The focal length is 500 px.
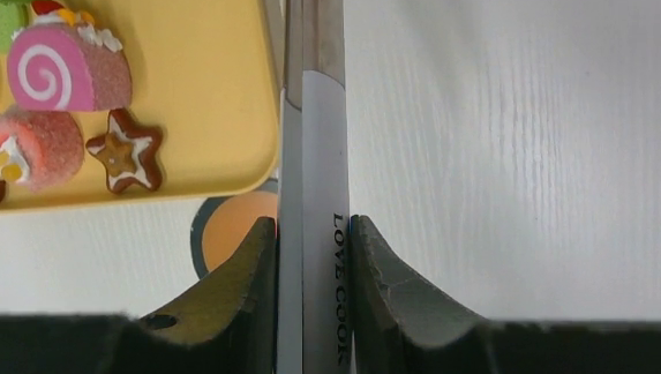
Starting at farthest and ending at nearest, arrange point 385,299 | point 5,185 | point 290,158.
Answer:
point 5,185, point 290,158, point 385,299

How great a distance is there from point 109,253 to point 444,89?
24.0 centimetres

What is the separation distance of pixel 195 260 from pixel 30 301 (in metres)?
0.15

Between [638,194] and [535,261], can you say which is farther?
[535,261]

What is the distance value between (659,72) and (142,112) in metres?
0.27

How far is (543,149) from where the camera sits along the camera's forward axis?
0.25 metres

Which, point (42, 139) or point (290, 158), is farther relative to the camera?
point (42, 139)

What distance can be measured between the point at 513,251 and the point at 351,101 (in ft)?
0.38

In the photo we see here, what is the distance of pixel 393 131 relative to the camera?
0.26 m

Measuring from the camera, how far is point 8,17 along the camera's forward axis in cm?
28.8

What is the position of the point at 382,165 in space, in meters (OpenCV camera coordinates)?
(0.028, -0.012, 0.269)

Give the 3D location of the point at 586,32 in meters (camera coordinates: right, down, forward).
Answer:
(0.118, -0.071, 0.228)

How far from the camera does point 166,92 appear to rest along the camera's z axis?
0.28m

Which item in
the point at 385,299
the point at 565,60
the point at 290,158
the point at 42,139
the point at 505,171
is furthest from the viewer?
the point at 42,139

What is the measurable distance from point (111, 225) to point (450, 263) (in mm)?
216

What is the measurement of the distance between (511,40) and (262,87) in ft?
0.42

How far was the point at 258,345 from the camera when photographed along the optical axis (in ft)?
0.31

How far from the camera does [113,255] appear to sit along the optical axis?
33.1 cm

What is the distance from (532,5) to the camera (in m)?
0.23

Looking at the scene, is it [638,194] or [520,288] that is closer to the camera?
[638,194]

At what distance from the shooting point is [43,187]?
1.005ft

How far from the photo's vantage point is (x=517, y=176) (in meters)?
0.25

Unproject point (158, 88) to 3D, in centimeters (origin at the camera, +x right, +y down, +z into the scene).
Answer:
(-10.0, -5.8, 28.6)
